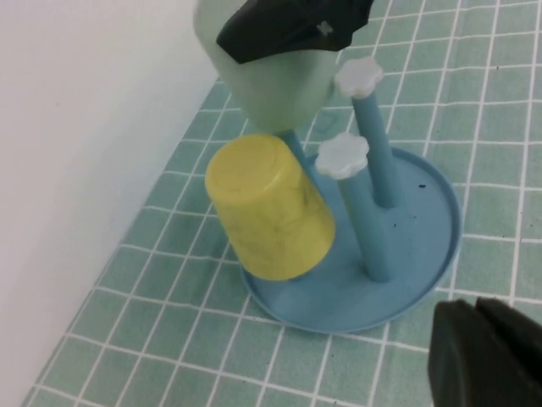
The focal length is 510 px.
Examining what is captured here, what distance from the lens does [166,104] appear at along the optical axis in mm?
534

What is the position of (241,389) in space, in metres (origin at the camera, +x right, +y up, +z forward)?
(-0.022, -0.130, 0.374)

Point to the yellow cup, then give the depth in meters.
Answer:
(268,207), 0.305 meters

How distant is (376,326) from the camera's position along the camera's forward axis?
0.37m

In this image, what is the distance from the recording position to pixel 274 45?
0.879ft

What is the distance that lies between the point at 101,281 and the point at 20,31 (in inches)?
8.82

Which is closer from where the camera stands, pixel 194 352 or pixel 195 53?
pixel 194 352

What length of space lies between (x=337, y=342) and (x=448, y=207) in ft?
0.44

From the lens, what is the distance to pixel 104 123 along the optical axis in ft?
1.53

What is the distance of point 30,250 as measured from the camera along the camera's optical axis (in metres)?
0.42

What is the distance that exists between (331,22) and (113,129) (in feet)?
0.92

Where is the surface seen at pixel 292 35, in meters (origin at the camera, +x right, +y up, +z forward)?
(0.010, 0.088, 0.262)

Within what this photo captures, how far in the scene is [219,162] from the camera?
320mm

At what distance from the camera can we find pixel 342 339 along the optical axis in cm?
37.0

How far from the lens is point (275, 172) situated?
303 mm

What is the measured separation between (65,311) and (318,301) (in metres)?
0.23

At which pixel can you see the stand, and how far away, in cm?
(423,230), 39.6 cm

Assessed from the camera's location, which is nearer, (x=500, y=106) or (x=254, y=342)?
(x=254, y=342)
